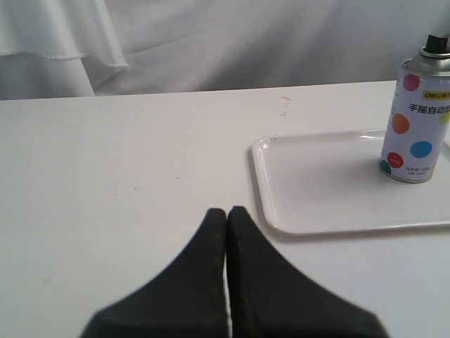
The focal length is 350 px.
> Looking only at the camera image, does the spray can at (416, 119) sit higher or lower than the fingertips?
higher
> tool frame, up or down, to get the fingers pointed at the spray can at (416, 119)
down
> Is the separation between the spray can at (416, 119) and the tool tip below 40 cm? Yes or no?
yes
